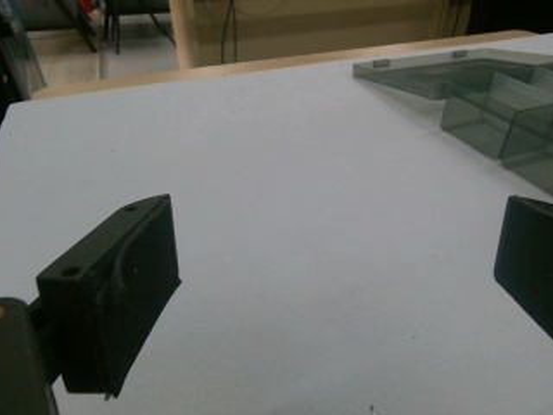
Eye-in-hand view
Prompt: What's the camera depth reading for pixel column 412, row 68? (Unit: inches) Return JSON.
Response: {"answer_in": 16.7}

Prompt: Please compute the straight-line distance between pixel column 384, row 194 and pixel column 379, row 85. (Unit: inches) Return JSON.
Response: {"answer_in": 7.4}

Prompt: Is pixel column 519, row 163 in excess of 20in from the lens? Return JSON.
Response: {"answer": false}

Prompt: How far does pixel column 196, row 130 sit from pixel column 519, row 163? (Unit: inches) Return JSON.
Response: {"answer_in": 9.6}

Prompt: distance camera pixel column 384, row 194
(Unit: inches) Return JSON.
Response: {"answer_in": 9.4}

